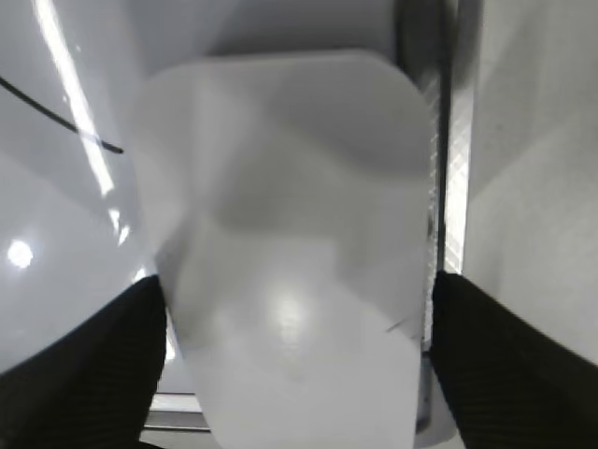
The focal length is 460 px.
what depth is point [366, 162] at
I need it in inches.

The camera is 3.6 in from point [366, 162].

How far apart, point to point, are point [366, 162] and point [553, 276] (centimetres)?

Just about 9.2 cm.

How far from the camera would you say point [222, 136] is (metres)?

About 0.092 m.

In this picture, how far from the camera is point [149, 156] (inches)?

Estimated at 3.8 in.

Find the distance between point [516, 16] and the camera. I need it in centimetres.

It's about 10.8 cm away.

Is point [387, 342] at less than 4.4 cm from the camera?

No.

